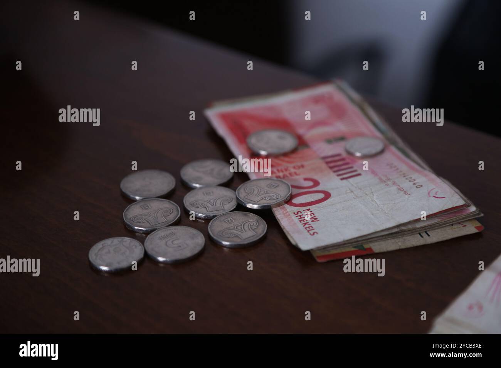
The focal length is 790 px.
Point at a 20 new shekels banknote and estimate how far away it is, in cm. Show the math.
Location: (345, 173)
Edge pixels: (221, 101), (475, 231)
Apparent size = √((475 - 221)² + (231 - 101)²) = 285 px
Actual size ≈ 12.5 cm
Distance = focal length · actual size / apparent size = 790 · 12.5 / 285 = 34.6 cm
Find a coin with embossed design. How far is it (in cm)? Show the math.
Location: (174, 244)
Edge pixels: (144, 247), (205, 241)
Apparent size = √((205 - 144)² + (247 - 241)²) = 61 px
Actual size ≈ 2.4 cm
Distance = focal length · actual size / apparent size = 790 · 2.4 / 61 = 31.1 cm
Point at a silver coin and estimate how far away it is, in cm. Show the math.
Location: (237, 229)
Edge pixels: (208, 230), (267, 228)
Apparent size = √((267 - 208)² + (230 - 228)²) = 59 px
Actual size ≈ 2.4 cm
Distance = focal length · actual size / apparent size = 790 · 2.4 / 59 = 32.1 cm
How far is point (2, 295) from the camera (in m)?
0.294
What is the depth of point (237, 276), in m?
0.299
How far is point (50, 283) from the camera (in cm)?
29.8
